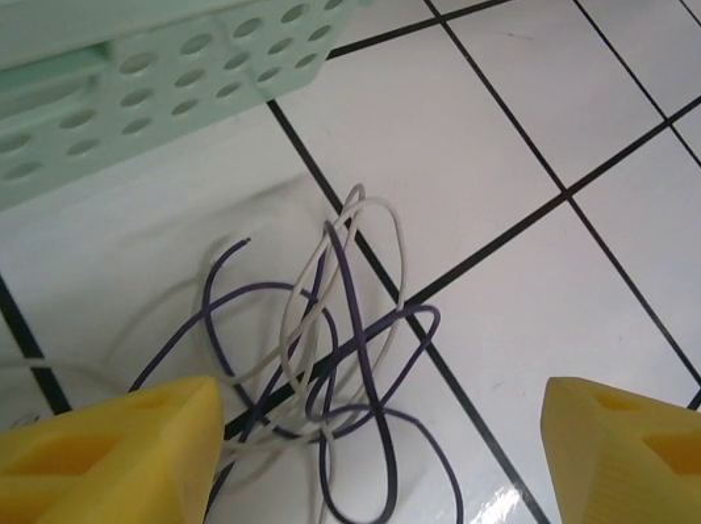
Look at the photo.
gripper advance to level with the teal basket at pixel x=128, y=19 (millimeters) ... 26
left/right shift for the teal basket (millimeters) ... 44 left
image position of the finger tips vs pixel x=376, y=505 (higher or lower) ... higher
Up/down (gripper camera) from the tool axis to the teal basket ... up
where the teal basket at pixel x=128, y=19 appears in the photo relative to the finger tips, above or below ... above
